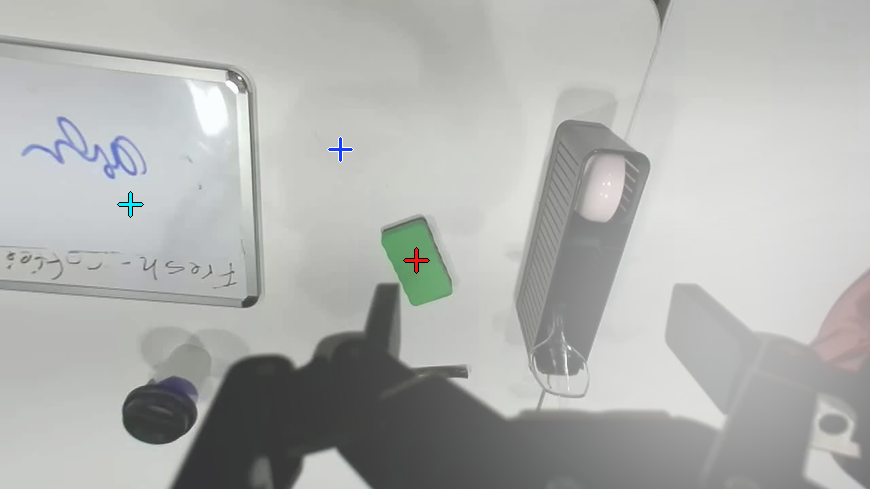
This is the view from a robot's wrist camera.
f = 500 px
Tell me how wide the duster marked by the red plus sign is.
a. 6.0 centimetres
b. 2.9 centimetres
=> a. 6.0 centimetres
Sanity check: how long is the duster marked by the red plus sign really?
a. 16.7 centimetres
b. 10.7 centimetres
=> b. 10.7 centimetres
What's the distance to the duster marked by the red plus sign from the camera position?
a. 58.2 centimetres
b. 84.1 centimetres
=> a. 58.2 centimetres
